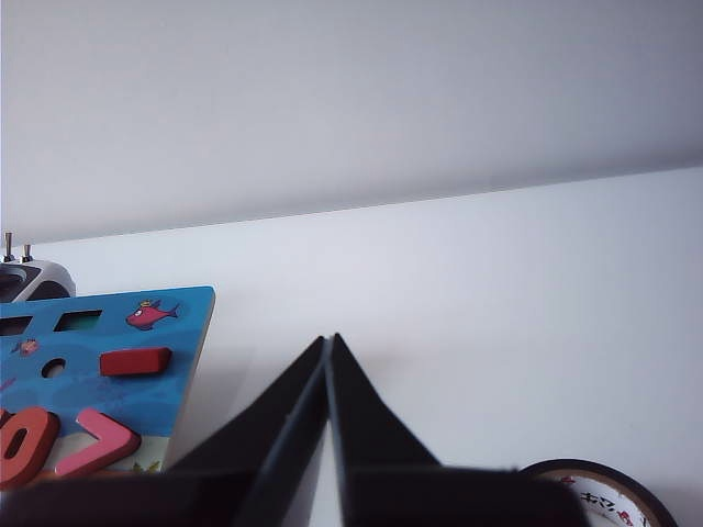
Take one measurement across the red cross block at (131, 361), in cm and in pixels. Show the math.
Physical size ~ 3.5 cm
Edge pixels: (101, 363), (170, 359)
Apparent size = sqrt((170 - 101)**2 + (363 - 359)**2) = 69 px
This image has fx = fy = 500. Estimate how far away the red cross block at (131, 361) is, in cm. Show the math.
Distance from the camera = focal length * physical size / apparent size = 500 * 3.5 / 69 = 25.4 cm
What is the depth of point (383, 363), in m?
0.34
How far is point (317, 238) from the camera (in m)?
0.52
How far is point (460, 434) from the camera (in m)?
0.29
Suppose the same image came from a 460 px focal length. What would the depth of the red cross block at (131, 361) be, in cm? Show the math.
Distance from the camera = focal length * physical size / apparent size = 460 * 3.5 / 69 = 23.3 cm
